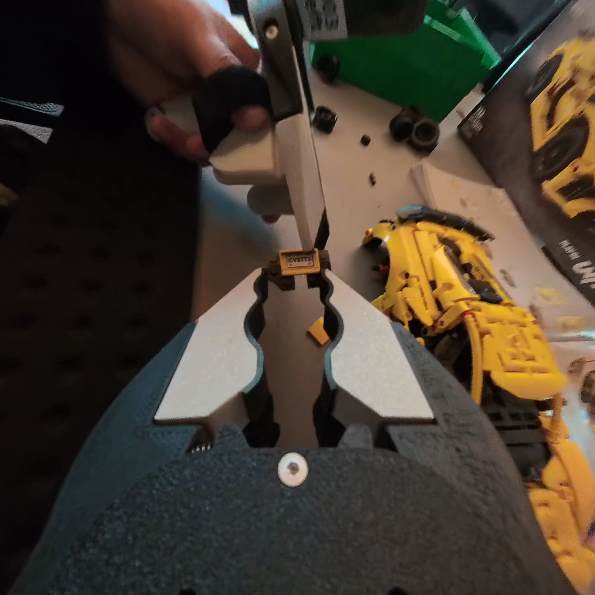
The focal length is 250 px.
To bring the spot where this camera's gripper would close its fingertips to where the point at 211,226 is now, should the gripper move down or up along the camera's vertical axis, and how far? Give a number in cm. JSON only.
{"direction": "up", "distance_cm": 4.4}

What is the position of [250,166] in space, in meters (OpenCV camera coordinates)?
(-0.025, -0.070, 0.134)

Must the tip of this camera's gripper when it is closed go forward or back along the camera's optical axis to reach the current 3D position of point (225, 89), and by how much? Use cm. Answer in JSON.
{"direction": "back", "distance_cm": 2.7}

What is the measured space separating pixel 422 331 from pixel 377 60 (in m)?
0.440

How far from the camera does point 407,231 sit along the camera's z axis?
214 mm

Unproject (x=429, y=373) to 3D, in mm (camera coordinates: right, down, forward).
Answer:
(39, 23, 74)

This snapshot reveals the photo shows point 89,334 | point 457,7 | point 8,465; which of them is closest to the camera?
point 8,465

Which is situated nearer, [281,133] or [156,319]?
[281,133]

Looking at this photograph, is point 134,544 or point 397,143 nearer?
point 134,544

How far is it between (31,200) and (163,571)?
0.202 m

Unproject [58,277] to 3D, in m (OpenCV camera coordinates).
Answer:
(-0.129, -0.011, 0.135)

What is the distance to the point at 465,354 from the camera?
195 millimetres

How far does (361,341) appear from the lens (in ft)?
0.281

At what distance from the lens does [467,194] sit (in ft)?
1.227

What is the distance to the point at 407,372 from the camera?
74 millimetres

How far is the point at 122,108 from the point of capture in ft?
0.686

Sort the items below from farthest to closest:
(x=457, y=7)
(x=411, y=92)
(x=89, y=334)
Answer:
(x=457, y=7), (x=411, y=92), (x=89, y=334)

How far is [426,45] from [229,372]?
53.3 cm

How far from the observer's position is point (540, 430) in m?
0.173

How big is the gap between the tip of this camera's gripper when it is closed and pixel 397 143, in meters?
0.353

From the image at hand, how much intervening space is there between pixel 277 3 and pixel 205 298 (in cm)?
16.0

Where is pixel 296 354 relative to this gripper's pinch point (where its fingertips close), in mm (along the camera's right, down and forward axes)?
(0, 57, 31)

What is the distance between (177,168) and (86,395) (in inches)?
6.74

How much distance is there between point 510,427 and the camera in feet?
0.549

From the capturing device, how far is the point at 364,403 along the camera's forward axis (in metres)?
0.066

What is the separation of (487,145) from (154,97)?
1.717ft

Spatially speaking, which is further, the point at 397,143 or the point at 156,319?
the point at 397,143
